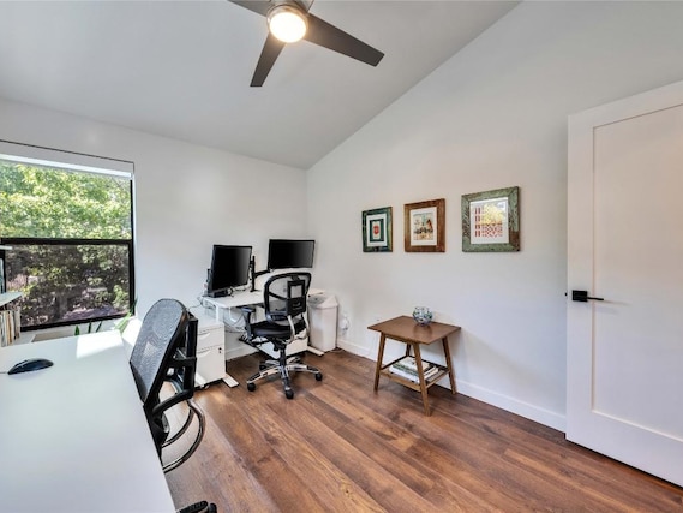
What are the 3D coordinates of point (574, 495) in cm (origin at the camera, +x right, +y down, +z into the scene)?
(116, 120, 154)

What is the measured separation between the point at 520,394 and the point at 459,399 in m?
0.44

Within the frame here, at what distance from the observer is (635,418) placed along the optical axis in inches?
67.7

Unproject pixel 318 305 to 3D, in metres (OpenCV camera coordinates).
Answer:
(-0.29, 0.58, 3.40)

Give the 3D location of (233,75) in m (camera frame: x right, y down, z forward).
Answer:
(-0.85, -1.40, 2.20)

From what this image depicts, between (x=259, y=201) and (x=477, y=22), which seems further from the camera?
(x=259, y=201)

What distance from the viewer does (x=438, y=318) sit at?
264 centimetres

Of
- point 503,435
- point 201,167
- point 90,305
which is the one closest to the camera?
point 503,435

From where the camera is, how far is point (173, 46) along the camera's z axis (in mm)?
1864

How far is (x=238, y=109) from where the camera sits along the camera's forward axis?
8.45ft

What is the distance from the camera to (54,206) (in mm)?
2260

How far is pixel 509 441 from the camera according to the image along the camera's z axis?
193 centimetres

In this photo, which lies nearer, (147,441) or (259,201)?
(147,441)

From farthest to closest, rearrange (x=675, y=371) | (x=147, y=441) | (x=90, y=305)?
1. (x=90, y=305)
2. (x=675, y=371)
3. (x=147, y=441)

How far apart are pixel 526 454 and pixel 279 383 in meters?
1.84

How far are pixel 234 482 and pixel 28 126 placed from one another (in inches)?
112

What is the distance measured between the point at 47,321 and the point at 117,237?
0.84m

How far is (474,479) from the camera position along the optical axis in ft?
5.31

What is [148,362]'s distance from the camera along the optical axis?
1.10m

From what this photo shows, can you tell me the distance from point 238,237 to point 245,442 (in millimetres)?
2095

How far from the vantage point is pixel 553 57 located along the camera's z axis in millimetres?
2039

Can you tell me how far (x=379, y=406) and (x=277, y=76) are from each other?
2.74 m

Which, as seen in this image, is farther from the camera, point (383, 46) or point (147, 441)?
point (383, 46)
